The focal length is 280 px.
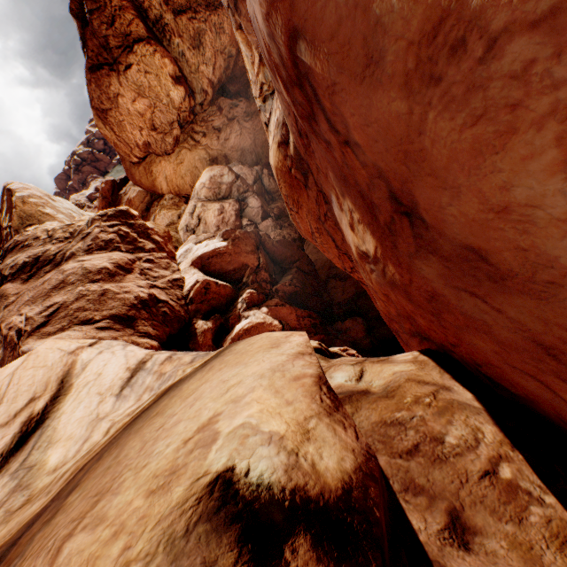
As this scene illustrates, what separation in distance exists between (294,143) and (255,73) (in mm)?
7641

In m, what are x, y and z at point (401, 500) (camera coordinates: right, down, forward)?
(1.66, 3.03, 3.97)

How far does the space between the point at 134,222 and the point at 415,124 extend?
79.6 ft

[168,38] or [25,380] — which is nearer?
[25,380]

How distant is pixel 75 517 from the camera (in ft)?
7.69

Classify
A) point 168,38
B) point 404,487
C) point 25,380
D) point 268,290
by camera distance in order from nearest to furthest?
point 404,487
point 25,380
point 268,290
point 168,38

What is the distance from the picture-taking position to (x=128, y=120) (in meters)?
31.8

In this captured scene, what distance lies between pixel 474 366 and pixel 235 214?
96.0ft

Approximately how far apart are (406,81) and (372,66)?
0.47 metres

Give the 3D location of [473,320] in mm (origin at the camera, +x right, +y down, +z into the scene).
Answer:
(2912, 563, 4344)

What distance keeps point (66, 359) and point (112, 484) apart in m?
4.34

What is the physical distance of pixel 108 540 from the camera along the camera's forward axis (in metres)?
1.97

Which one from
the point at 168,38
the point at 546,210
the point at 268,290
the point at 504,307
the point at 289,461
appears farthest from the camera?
the point at 168,38

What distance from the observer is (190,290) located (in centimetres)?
1966

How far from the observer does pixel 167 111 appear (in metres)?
31.2

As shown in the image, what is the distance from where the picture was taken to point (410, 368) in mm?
6305

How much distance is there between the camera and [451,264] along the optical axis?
13.8 feet

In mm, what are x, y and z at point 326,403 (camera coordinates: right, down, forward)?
(428, 1197, 2826)

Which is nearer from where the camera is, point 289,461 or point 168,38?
point 289,461

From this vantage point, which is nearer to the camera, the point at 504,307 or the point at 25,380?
the point at 504,307

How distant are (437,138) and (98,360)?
6.66 metres

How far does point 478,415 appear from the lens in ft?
16.0

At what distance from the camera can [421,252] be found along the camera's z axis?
473 cm
